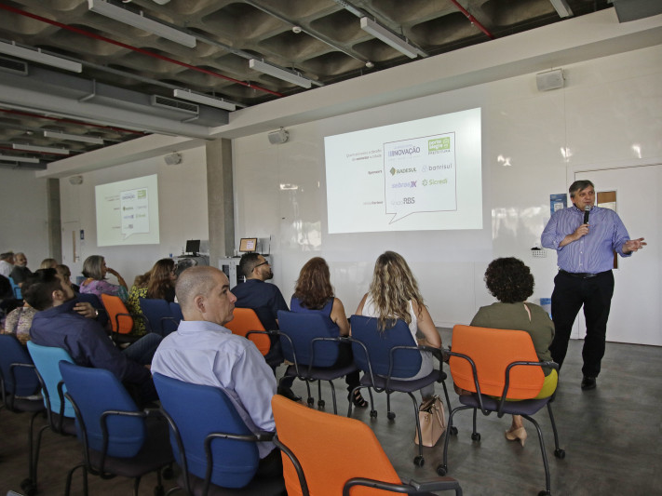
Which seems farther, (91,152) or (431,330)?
(91,152)

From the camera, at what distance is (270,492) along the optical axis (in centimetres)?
159

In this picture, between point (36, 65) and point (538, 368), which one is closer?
point (538, 368)

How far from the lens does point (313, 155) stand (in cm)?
781

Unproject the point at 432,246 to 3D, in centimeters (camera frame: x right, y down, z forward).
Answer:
(144, -3, 654)

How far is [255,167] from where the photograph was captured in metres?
8.69

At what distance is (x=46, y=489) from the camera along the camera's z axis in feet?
7.91

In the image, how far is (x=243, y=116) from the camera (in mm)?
8212

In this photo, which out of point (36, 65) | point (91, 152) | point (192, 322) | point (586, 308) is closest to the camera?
point (192, 322)

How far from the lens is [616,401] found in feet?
11.0

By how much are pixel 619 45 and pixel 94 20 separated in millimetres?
5657

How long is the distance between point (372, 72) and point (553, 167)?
2851 mm

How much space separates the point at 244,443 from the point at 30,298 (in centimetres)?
160

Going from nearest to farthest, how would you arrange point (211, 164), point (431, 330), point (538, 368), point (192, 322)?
point (192, 322)
point (538, 368)
point (431, 330)
point (211, 164)

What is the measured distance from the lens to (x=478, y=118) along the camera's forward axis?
612cm

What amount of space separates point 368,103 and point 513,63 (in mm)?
2164

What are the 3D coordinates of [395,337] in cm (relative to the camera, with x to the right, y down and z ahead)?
(36, 50, 257)

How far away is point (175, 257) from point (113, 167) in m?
3.66

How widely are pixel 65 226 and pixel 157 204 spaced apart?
4541 millimetres

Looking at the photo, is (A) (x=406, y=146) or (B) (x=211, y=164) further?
(B) (x=211, y=164)

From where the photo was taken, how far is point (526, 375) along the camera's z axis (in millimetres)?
2208

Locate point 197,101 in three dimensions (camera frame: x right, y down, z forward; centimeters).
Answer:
(-207, -227, 713)

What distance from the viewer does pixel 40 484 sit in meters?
2.45
